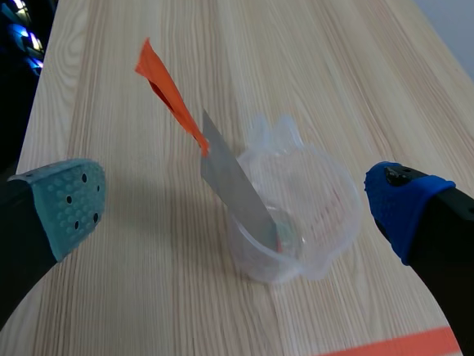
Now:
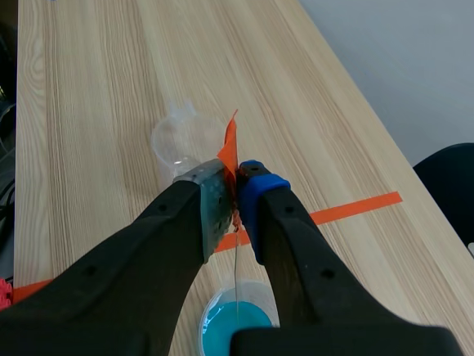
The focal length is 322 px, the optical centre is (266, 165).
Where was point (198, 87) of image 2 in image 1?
[286, 96]
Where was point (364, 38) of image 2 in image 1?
out of view
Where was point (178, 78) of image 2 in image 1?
[260, 81]
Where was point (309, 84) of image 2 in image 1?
[435, 108]
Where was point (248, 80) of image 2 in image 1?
[353, 94]
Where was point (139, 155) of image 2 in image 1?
[196, 194]
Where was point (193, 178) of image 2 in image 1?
on the gripper
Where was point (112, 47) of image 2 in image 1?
[175, 31]
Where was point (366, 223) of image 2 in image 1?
out of view
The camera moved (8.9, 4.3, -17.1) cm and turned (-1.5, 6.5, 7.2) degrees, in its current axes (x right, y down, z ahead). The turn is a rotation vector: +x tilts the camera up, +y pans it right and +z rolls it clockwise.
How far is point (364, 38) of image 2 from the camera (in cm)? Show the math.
In image 1: out of view, so can't triangulate
Depth by eye ≈ 90.1 cm
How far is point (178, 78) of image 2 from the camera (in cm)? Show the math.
In image 1: (260, 81)
Lens distortion: small
Without the rotation = (260, 81) rotated by (1.5, -6.5, -7.2) degrees = (212, 75)
Parallax in x = 212 − 178 = 34 px
Pixels from centre = 212 − 266 = -54 px
Depth = (focal length × move right − pixels from centre × move ahead) / parallax = (322 × 8.9 − (-54) × (-17.1)) / 34 = (2865.8 − 923.4) / 34 = 1942.4 / 34 = 57.1 cm
